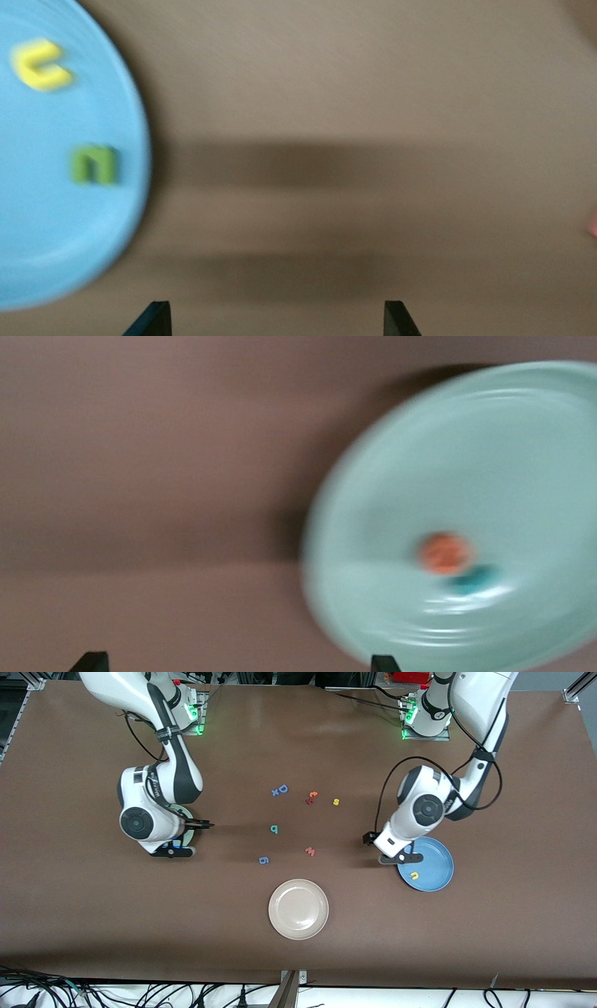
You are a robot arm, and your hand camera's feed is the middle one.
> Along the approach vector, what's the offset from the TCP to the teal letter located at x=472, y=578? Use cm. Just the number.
10.6
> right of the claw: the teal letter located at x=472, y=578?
Yep
